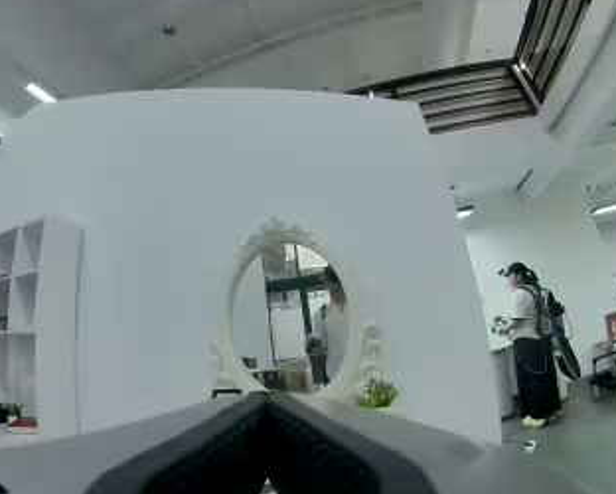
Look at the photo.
Tell me the distance from the camera to point (76,133). Roughly is fine. Tell me briefly.
=> Somewhere near 1.9 m.
Given point (160,97) and point (251,232), return the one farther from the camera. Answer in a sentence.
=> Point (160,97) sits farther back.
Depth check: is point (500,83) in front of point (202,348) from the camera's point of view? Reply YES or NO.
=> NO
Quick one: depth of point (147,360)? Roughly is fine. Answer in a sentence.
=> It's about 1.2 m away.
